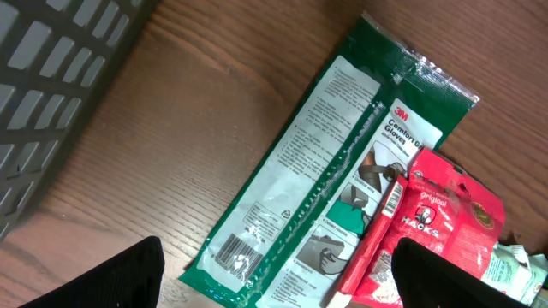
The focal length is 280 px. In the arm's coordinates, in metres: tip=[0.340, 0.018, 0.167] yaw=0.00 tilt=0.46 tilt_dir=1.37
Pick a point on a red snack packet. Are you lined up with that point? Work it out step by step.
Red snack packet: pixel (449, 215)
Spot straight below the gripper: (257, 189)
Error right in the image ~ 0.171 m
Error up in the image ~ -0.021 m
Image right, in the arm's axes = (cos(yaw), sin(yaw)) = (cos(0.00), sin(0.00)) = (1.000, 0.000)
Image up, in the arm's axes = (-sin(yaw), cos(yaw)) = (0.000, 1.000)
Move = error right * image right + error up * image up = 0.171 * (1.000, 0.000) + (-0.021) * (0.000, 1.000) = (0.171, -0.021) m
New position = tip + move = (0.340, 0.018) + (0.171, -0.021) = (0.511, -0.003) m
Distance to move = sqrt(0.171**2 + (-0.021)**2) = 0.172 m
Lined up (within 0.02 m)? 0.172 >= 0.02, so no
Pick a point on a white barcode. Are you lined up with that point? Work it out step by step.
White barcode: pixel (238, 257)
Spot straight below the gripper: (257, 189)
Error right in the image ~ -0.018 m
Error up in the image ~ -0.064 m
Image right, in the arm's axes = (cos(yaw), sin(yaw)) = (cos(0.00), sin(0.00)) = (1.000, 0.000)
Image up, in the arm's axes = (-sin(yaw), cos(yaw)) = (0.000, 1.000)
Move = error right * image right + error up * image up = -0.018 * (1.000, 0.000) + (-0.064) * (0.000, 1.000) = (-0.018, -0.064) m
New position = tip + move = (0.340, 0.018) + (-0.018, -0.064) = (0.322, -0.046) m
Distance to move = sqrt((-0.018)**2 + (-0.064)**2) = 0.066 m
Lined up (within 0.02 m)? 0.066 >= 0.02, so no
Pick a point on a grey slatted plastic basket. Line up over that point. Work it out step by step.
Grey slatted plastic basket: pixel (67, 38)
Spot straight below the gripper: (257, 189)
Error right in the image ~ -0.114 m
Error up in the image ~ 0.100 m
Image right, in the arm's axes = (cos(yaw), sin(yaw)) = (cos(0.00), sin(0.00)) = (1.000, 0.000)
Image up, in the arm's axes = (-sin(yaw), cos(yaw)) = (0.000, 1.000)
Move = error right * image right + error up * image up = -0.114 * (1.000, 0.000) + 0.100 * (0.000, 1.000) = (-0.114, 0.100) m
New position = tip + move = (0.340, 0.018) + (-0.114, 0.100) = (0.226, 0.118) m
Distance to move = sqrt((-0.114)**2 + 0.100**2) = 0.152 m
Lined up to begin with (within 0.02 m)? 0.152 >= 0.02, so no
